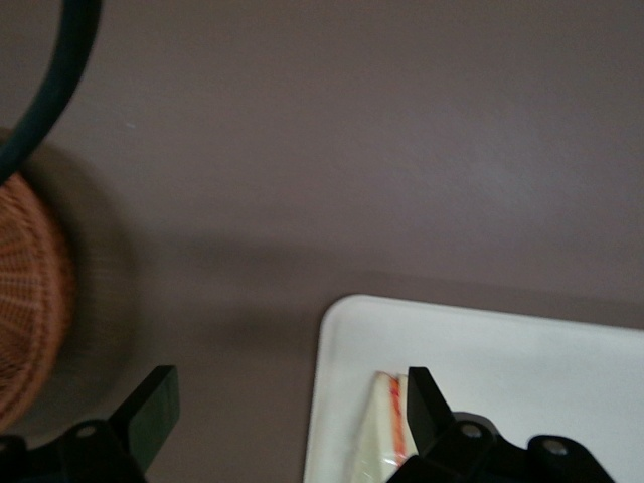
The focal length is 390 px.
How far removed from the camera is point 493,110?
0.316 meters

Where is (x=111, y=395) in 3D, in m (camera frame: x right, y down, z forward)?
(-0.203, 0.142, 0.369)

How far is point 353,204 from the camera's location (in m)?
0.333

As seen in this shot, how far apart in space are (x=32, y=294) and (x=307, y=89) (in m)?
0.302

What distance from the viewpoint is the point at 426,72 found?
0.317m

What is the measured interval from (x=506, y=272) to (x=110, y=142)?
36.2cm

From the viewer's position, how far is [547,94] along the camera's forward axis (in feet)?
1.021

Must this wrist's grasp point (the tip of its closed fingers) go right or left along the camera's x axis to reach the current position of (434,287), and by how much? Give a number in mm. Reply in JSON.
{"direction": "right", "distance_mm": 106}

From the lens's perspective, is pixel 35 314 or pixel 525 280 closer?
pixel 525 280

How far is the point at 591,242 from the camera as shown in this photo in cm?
32.0

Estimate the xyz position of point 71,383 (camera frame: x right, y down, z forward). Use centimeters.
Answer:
(-24.2, 13.1, 37.0)

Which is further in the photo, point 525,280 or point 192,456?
point 192,456

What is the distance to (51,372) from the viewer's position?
0.371 m

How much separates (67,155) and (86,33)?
23.2 cm

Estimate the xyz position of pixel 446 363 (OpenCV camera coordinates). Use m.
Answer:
(0.105, 0.101, 0.337)

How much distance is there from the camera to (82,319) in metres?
0.363

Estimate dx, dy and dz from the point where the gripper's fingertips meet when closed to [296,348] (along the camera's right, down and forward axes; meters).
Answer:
(-0.013, 0.039, 0.187)

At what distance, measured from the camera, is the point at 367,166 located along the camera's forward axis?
12.93 inches

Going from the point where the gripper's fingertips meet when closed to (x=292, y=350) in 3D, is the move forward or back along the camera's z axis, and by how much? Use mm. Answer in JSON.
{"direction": "forward", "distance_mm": 188}

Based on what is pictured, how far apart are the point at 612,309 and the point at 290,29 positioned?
1.167 feet

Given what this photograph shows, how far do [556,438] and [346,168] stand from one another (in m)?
0.262

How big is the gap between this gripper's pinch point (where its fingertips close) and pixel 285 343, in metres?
0.192

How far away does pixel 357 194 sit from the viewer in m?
0.332

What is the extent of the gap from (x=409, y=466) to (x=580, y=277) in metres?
0.310
